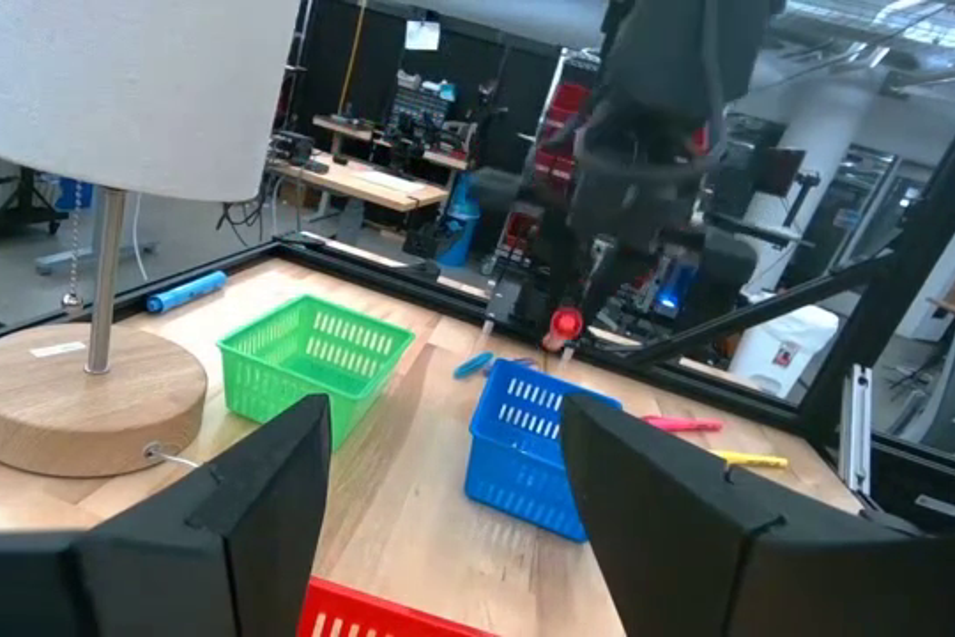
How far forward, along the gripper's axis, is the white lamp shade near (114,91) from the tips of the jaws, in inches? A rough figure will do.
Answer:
7 inches
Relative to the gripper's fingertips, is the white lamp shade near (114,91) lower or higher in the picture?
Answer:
higher
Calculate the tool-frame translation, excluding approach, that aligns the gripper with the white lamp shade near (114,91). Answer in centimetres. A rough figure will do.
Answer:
left: 14 centimetres, up: 7 centimetres
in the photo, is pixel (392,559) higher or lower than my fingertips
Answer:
lower
